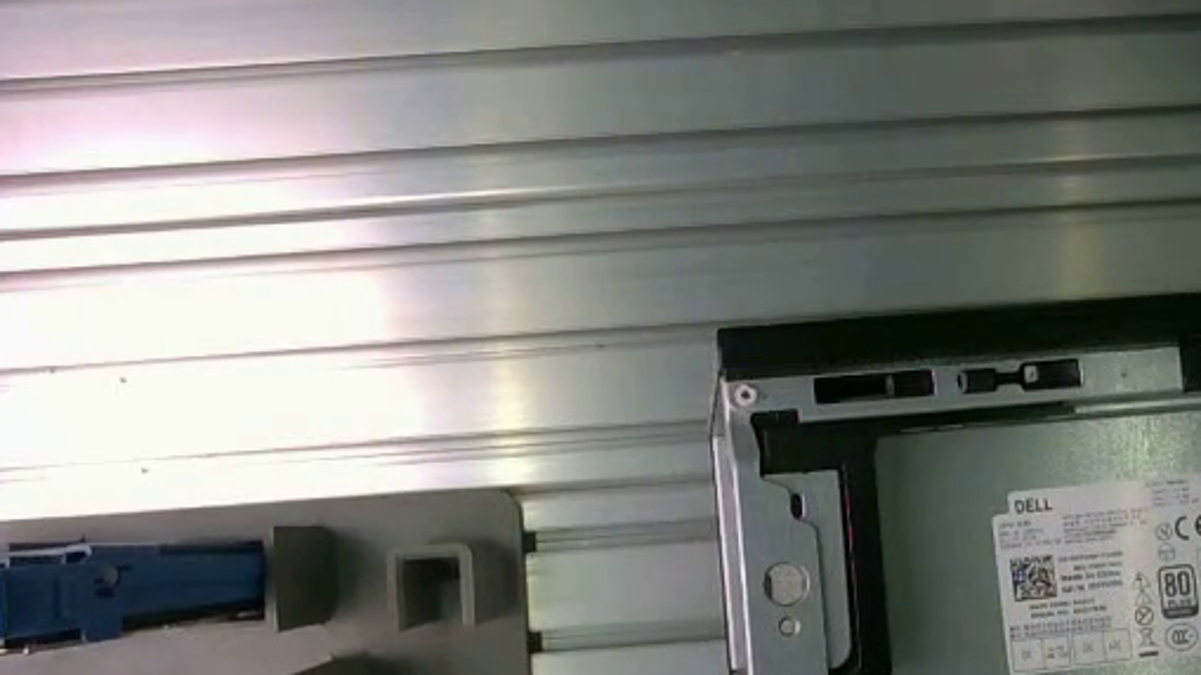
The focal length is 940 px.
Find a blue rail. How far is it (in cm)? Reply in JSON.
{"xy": [112, 586], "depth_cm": 24.3}
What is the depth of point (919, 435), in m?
0.217
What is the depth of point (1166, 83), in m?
0.390
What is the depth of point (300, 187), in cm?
37.8
